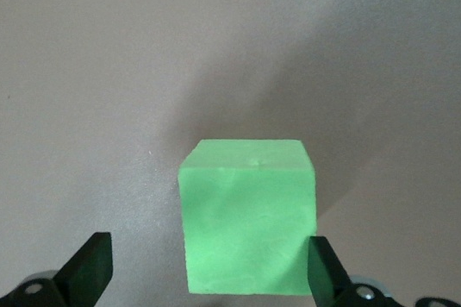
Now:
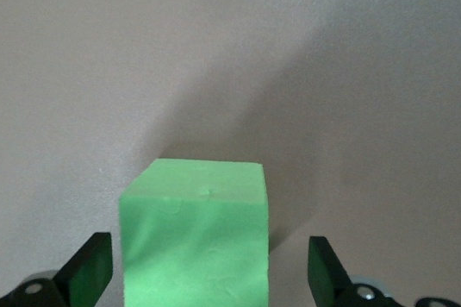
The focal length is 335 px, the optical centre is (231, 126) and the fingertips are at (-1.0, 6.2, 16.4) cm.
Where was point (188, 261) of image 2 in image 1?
[242, 226]
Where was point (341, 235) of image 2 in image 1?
[381, 205]
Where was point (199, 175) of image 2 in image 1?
[245, 150]
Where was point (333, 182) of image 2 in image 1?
[370, 155]
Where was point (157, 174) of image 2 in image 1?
[206, 151]
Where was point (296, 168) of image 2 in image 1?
[334, 143]
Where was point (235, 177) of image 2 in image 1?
[279, 151]
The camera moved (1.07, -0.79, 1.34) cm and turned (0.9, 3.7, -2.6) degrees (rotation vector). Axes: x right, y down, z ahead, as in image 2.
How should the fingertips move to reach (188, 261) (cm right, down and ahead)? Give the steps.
Same point in image 1: (242, 226)
Lens distortion: small
Corrected for the turn = (242, 226) rotated by (-0.9, -3.7, 2.6) degrees = (216, 232)
Shift in y = 232 - 261 = -29 px
Pixels from centre = 232 - 126 = 106 px
Depth = (focal length · move down - pixels from centre · move ahead) / shift = (335 · (-0.79) - 106 · 1.34) / (-29) = (-264.65 - 142.04) / (-29) = -406.69 / (-29) = 14.0 cm
Right of the camera = (x - centre x) · depth / focal length = (188 - 231) · 14.0 / 335 = -1.8 cm
Down from the camera = (y - centre y) · depth / focal length = (261 - 126) · 14.0 / 335 = 5.6 cm
Offset = (right, down, depth) - fingertips = (-1.8, 5.6, 14.0) - (-1.0, 6.2, 16.4) = (-0.8, -0.6, -2.4) cm
Would closing now pinch that exact spot? yes
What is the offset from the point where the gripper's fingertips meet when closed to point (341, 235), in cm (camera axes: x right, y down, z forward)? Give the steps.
Same point in image 1: (381, 205)
Lens distortion: small
Corrected for the turn = (381, 205) rotated by (-0.9, -3.7, 2.6) degrees = (353, 215)
Shift in y = 215 - 235 = -20 px
Pixels from centre = 215 - 126 = 89 px
Depth = (focal length · move down - pixels from centre · move ahead) / shift = (335 · (-0.79) - 89 · 1.34) / (-20) = (-264.65 - 119.26) / (-20) = -383.91 / (-20) = 19.2 cm
Right of the camera = (x - centre x) · depth / focal length = (341 - 231) · 19.2 / 335 = 6.3 cm
Down from the camera = (y - centre y) · depth / focal length = (235 - 126) · 19.2 / 335 = 6.2 cm
Offset = (right, down, depth) - fingertips = (6.3, 6.2, 19.2) - (-1.0, 6.2, 16.4) = (7.3, 0.0, 2.8) cm
Would closing now pinch that exact spot? no
